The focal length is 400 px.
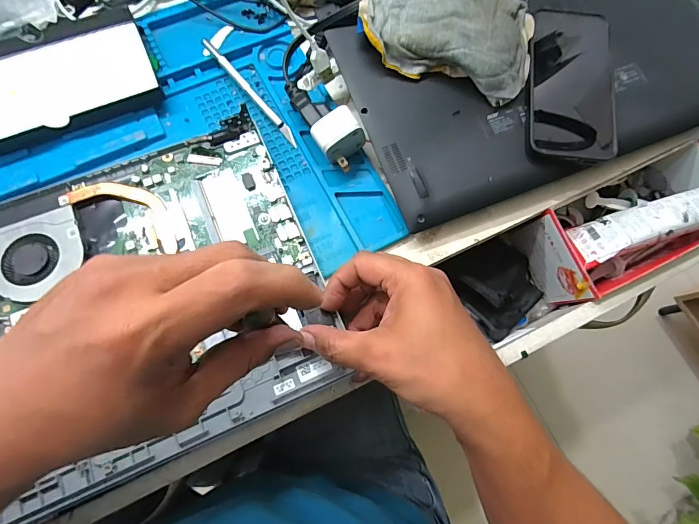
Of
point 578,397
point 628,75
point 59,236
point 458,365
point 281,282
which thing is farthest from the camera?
point 578,397

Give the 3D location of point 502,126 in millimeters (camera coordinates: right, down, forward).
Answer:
(137, -121, 349)

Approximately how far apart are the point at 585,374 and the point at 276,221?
1.128 m

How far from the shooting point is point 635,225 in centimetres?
36.1

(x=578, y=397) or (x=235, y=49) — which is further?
(x=578, y=397)

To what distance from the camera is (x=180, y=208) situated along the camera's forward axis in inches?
13.19

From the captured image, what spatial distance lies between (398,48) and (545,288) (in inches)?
11.05

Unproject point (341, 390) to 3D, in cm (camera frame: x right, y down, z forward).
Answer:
(-0.6, 10.8, 33.2)

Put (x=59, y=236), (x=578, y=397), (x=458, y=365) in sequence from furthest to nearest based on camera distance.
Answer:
(x=578, y=397) → (x=59, y=236) → (x=458, y=365)

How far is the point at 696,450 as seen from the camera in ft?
3.187

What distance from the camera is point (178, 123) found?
1.228 feet

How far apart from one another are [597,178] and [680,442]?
1.002 metres

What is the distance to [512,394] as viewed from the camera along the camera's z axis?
240 millimetres

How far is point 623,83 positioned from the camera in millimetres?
361

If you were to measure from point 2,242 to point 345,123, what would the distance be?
285mm

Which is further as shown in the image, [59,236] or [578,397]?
[578,397]

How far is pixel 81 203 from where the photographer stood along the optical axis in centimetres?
33.3

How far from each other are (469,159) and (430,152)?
0.110ft

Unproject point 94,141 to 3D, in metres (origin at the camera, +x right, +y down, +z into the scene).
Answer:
(-0.223, -0.106, 0.358)

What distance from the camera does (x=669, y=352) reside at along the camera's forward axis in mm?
1041

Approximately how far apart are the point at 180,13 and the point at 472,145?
318 mm

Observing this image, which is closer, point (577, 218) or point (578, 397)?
point (577, 218)

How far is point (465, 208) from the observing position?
34.2 cm
